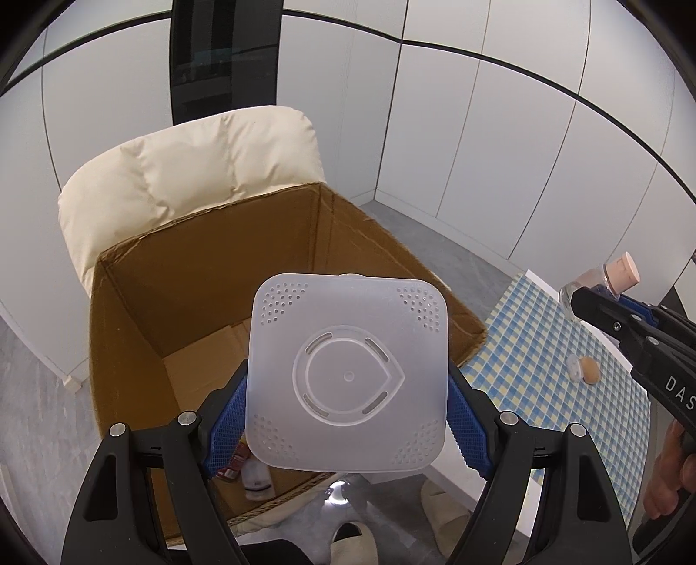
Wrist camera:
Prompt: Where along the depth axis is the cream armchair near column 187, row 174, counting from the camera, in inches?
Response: 14.6

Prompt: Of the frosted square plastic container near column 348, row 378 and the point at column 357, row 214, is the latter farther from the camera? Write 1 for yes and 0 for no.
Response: 1

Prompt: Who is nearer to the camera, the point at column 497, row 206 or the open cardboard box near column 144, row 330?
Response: open cardboard box near column 144, row 330

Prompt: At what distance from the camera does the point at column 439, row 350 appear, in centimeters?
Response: 10.0

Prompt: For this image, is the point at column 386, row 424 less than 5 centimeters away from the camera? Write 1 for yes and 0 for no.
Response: 0

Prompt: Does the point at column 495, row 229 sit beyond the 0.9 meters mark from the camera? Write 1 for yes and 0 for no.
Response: 1

